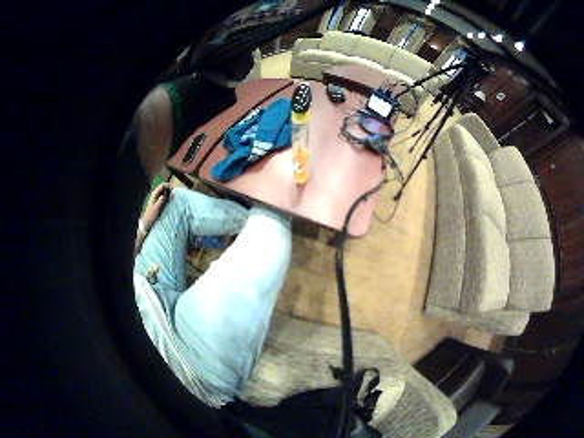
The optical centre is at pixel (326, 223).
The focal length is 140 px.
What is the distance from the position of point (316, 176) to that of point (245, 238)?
0.853 feet

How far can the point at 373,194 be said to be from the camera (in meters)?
0.407

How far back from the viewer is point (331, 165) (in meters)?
0.410

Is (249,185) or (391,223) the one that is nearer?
(249,185)

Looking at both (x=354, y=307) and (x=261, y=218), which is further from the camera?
(x=354, y=307)

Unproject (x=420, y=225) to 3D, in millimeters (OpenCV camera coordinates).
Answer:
(688, 10, 890)

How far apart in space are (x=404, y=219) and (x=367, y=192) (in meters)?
0.666

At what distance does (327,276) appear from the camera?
2.522 feet

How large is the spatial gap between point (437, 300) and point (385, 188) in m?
0.856

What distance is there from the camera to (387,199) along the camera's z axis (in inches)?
36.90

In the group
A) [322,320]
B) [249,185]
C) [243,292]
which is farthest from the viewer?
[322,320]

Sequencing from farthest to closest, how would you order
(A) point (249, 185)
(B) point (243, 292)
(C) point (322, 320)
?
(C) point (322, 320)
(A) point (249, 185)
(B) point (243, 292)

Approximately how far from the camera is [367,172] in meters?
0.422

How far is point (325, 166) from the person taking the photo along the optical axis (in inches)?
16.00

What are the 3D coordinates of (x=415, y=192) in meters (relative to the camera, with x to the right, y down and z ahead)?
(0.688, -0.246, 0.946)

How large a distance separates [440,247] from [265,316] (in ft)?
3.626

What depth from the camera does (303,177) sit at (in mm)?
354

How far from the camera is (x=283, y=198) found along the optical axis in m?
0.368

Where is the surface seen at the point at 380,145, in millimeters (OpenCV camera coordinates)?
(193, -285, 435)

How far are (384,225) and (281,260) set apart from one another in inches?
29.19

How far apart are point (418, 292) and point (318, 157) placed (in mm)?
1035

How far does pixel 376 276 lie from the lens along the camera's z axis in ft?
2.650

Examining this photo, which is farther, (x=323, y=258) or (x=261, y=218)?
(x=323, y=258)
